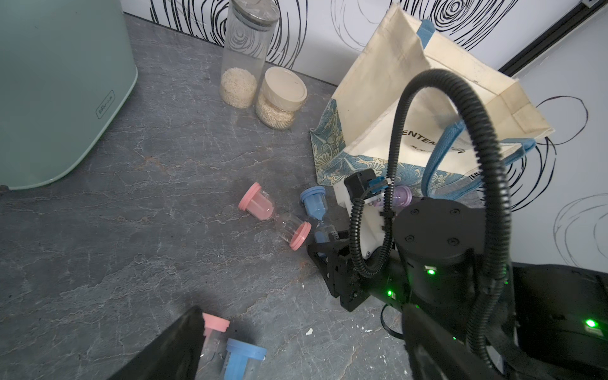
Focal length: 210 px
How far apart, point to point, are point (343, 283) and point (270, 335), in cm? approx. 11.1 centimetres
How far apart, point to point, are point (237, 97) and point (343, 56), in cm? approx. 33.6 centimetres
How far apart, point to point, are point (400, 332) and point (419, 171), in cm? approx. 27.1 centimetres
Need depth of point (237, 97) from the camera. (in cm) approx. 37.8 centimetres
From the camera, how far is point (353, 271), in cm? approx. 23.9 centimetres
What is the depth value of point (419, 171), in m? approx. 0.420 metres
